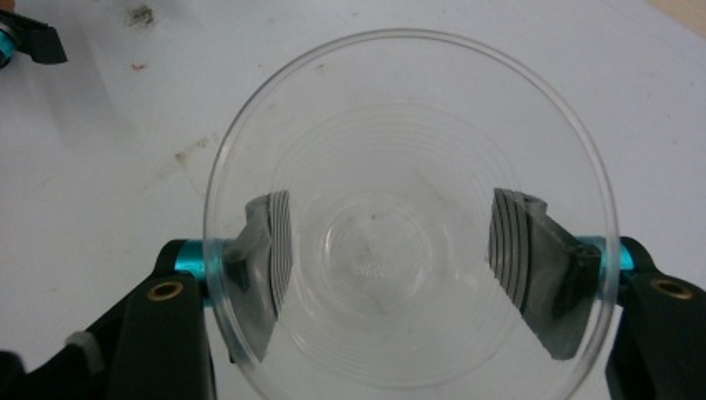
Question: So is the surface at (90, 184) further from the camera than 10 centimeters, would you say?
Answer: yes

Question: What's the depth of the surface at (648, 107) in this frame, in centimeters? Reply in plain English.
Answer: The estimated depth of the surface at (648, 107) from the camera is 24.3 centimeters.

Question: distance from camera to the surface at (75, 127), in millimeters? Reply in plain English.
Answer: The surface at (75, 127) is at a depth of 252 millimeters.

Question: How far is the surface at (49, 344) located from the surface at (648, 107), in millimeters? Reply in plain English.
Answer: A string stretched from the surface at (49, 344) to the surface at (648, 107) would measure 393 millimeters.

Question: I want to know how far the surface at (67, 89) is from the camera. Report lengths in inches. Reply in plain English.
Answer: From where the picture was taken, the surface at (67, 89) is about 10.5 inches away.

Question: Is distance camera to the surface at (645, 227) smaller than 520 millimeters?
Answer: yes

